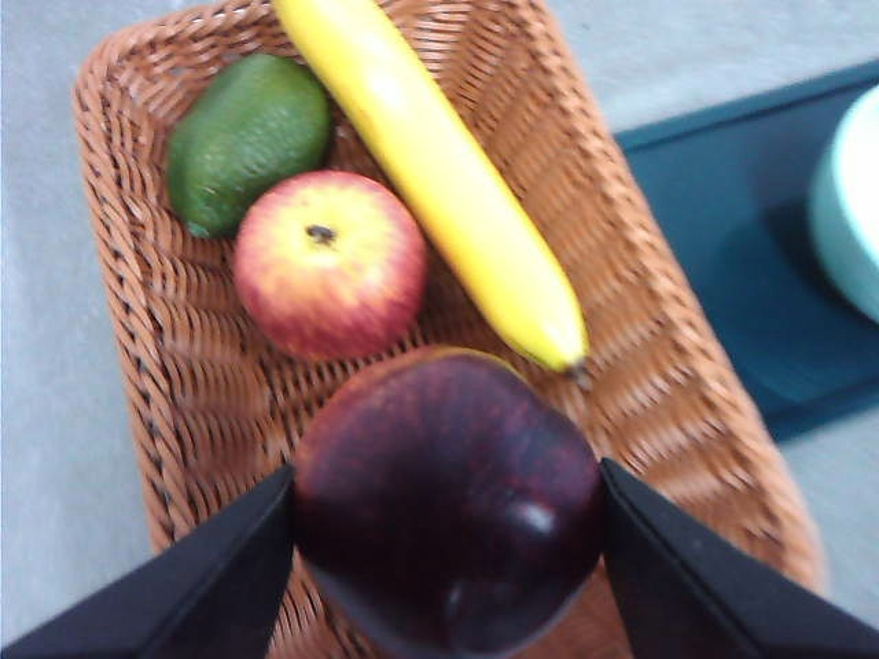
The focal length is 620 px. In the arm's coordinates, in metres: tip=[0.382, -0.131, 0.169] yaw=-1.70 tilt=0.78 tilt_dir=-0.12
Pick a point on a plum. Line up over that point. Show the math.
Plum: pixel (448, 510)
Spot straight below the gripper: (454, 480)
Offset right in the picture ≈ -0.001 m
Offset up in the picture ≈ -0.009 m
Picture right, in the arm's axes = (cos(yaw), sin(yaw)) = (cos(-1.70), sin(-1.70)) = (-0.129, -0.992)
Picture up, in the arm's axes = (-sin(yaw), cos(yaw)) = (0.992, -0.129)
Move = offset right × picture right + offset up × picture up = -0.001 × (-0.129, -0.992) + (-0.009) × (0.992, -0.129) = (-0.009, 0.002) m
Target = tip + move = (0.382, -0.131) + (-0.009, 0.002) = (0.373, -0.129) m
Length of the move = √((-0.009)² + 0.002²) = 0.009 m
Already lined up (within 0.02 m)? 0.009 < 0.02, so yes
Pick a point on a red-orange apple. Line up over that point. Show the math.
Red-orange apple: pixel (331, 260)
Spot straight below the gripper: (454, 480)
Offset right in the picture ≈ -0.041 m
Offset up in the picture ≈ 0.084 m
Picture right, in the arm's axes = (cos(yaw), sin(yaw)) = (cos(-1.70), sin(-1.70)) = (-0.129, -0.992)
Picture up, in the arm's axes = (-sin(yaw), cos(yaw)) = (0.992, -0.129)
Move = offset right × picture right + offset up × picture up = -0.041 × (-0.129, -0.992) + 0.084 × (0.992, -0.129) = (0.089, 0.030) m
Target = tip + move = (0.382, -0.131) + (0.089, 0.030) = (0.471, -0.101) m
Length of the move = √(0.089² + 0.030²) = 0.094 m
Already lined up (within 0.02 m)? 0.094 ≥ 0.02, so no
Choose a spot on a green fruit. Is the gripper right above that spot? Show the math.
Green fruit: pixel (247, 139)
Spot straight below the gripper: (454, 480)
Offset right in the picture ≈ -0.079 m
Offset up in the picture ≈ 0.144 m
Picture right, in the arm's axes = (cos(yaw), sin(yaw)) = (cos(-1.70), sin(-1.70)) = (-0.129, -0.992)
Picture up, in the arm's axes = (-sin(yaw), cos(yaw)) = (0.992, -0.129)
Move = offset right × picture right + offset up × picture up = -0.079 × (-0.129, -0.992) + 0.144 × (0.992, -0.129) = (0.153, 0.060) m
Target = tip + move = (0.382, -0.131) + (0.153, 0.060) = (0.535, -0.071) m
Length of the move = √(0.153² + 0.060²) = 0.164 m
Lined up (within 0.02 m)? 0.164 ≥ 0.02, so no
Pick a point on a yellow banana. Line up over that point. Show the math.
Yellow banana: pixel (440, 180)
Spot straight below the gripper: (454, 480)
Offset right in the picture ≈ -0.005 m
Offset up in the picture ≈ 0.133 m
Picture right, in the arm's axes = (cos(yaw), sin(yaw)) = (cos(-1.70), sin(-1.70)) = (-0.129, -0.992)
Picture up, in the arm's axes = (-sin(yaw), cos(yaw)) = (0.992, -0.129)
Move = offset right × picture right + offset up × picture up = -0.005 × (-0.129, -0.992) + 0.133 × (0.992, -0.129) = (0.133, -0.012) m
Target = tip + move = (0.382, -0.131) + (0.133, -0.012) = (0.515, -0.143) m
Length of the move = √(0.133² + (-0.012)²) = 0.134 m
Already lined up (within 0.02 m)? 0.134 ≥ 0.02, so no
